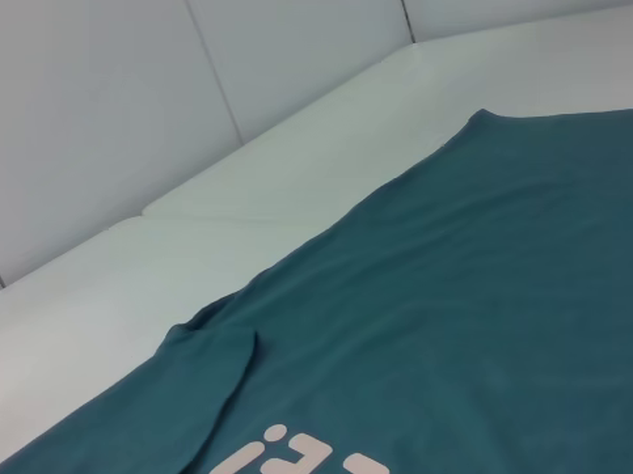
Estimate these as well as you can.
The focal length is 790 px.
Query: In terms of depth, which comes first from the camera: the surface at (256, 77) or the surface at (505, 329)?
Result: The surface at (505, 329).
Query: Estimate the distance from the camera to the surface at (174, 439). Use centimetres. Roughly is fine. Say it as you would aloud.
Result: Forty-eight centimetres.
Query: I want to know how far the surface at (226, 208) is from the camera. Use centimetres. Roughly is fine. Say it as you would aloud.
Result: Eighty-eight centimetres.
Query: For the log: distance between the surface at (505, 329) and the surface at (572, 11) (centimetres)? Roughly is fine. Say it as you would aloud.
Result: Seventy-five centimetres.
Query: closer one? the surface at (194, 28) / the surface at (264, 426)
Result: The surface at (264, 426).
Query: i need the depth for the surface at (572, 11)
Use centimetres. Roughly is fine. Say it as you would aloud.
Result: One hundred ten centimetres.
